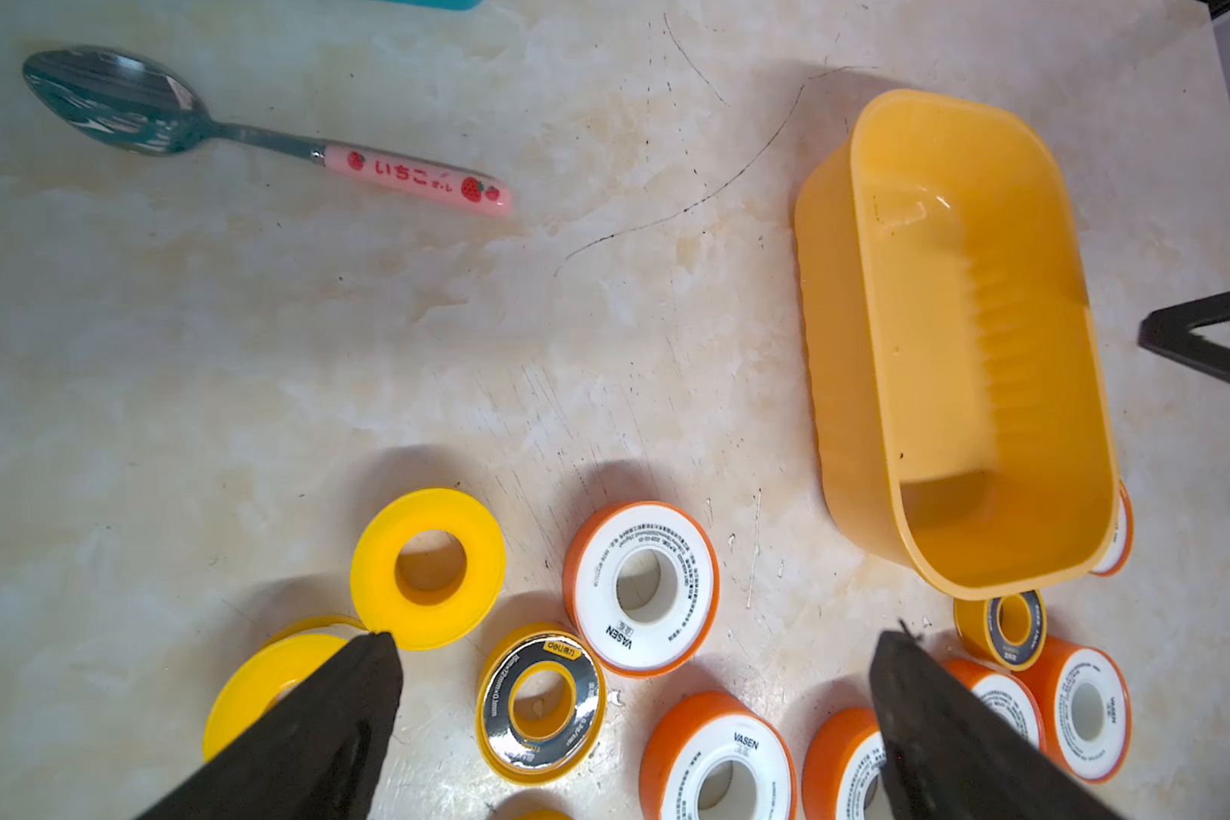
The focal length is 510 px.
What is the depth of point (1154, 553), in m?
0.374
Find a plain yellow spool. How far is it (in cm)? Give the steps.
Pixel: (427, 620)
Endpoints: (363, 531), (493, 604)
Size in pixels = sqrt((493 - 363)^2 + (604 - 531)^2) = 149 px
Actual size ≈ 5.7 cm
Depth = focal length * actual size / size in pixels = 510 * 5.7 / 149 = 19.5 cm
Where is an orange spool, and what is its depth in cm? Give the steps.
Pixel: (716, 741)
Endpoints: (640, 770), (794, 770)
Size in pixels = 794 - 640 = 154 px
Actual size ≈ 7.2 cm
Depth = focal length * actual size / size in pixels = 510 * 7.2 / 154 = 23.8 cm
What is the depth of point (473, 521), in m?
0.207
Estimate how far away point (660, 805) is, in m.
0.219
